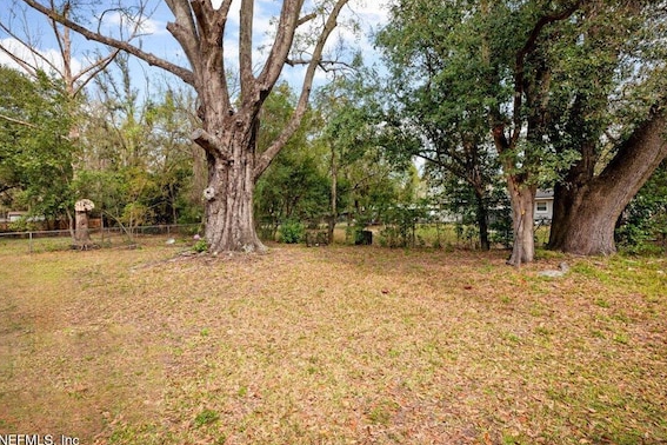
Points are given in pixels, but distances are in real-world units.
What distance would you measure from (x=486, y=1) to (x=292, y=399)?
7.07 metres

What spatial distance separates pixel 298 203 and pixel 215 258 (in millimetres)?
6525

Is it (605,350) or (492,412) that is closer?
(492,412)

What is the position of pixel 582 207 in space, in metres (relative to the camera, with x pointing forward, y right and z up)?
(6.99, 5.41, 0.33)

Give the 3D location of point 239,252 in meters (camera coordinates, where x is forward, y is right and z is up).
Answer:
(7.45, -2.24, -0.70)

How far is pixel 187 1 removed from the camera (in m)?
7.20

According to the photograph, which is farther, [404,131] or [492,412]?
[404,131]

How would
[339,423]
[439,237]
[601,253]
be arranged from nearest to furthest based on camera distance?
[339,423] < [601,253] < [439,237]

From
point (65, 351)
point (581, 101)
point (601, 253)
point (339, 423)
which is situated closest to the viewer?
point (339, 423)

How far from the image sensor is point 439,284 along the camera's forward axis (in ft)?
18.2

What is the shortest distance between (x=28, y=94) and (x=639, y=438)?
14.0 metres

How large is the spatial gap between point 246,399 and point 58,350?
239 cm

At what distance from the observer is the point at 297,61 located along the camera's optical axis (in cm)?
933

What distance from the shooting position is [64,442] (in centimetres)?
210

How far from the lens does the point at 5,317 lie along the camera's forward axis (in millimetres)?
4230

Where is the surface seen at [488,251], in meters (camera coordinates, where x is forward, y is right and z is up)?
(8.81, 4.25, -0.78)

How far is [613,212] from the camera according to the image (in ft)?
22.1

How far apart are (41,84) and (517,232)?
44.7 feet

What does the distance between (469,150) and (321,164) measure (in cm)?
652

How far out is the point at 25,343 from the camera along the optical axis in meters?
3.49

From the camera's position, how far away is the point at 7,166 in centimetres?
1084

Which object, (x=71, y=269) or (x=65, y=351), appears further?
(x=71, y=269)

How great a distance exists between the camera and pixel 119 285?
5.68m
